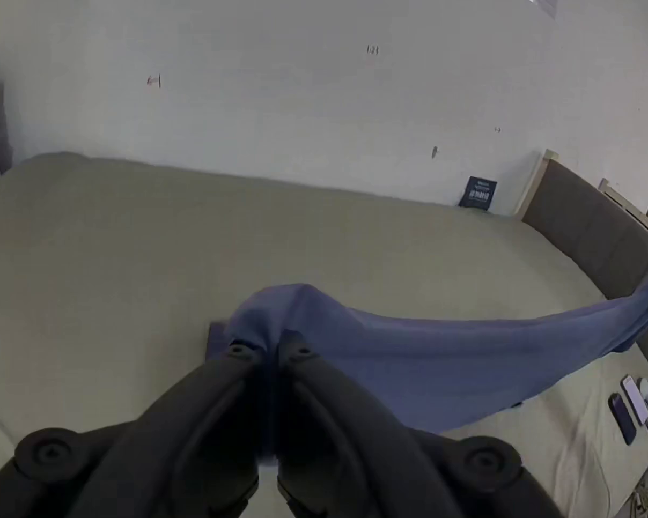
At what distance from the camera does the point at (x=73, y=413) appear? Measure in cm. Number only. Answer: 26.7
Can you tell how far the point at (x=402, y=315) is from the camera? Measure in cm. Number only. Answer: 59.3
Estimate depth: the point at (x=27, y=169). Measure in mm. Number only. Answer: 583
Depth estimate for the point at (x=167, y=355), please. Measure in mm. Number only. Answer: 389
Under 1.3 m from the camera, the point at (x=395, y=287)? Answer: yes
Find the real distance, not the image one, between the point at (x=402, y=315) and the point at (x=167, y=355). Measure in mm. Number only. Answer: 426
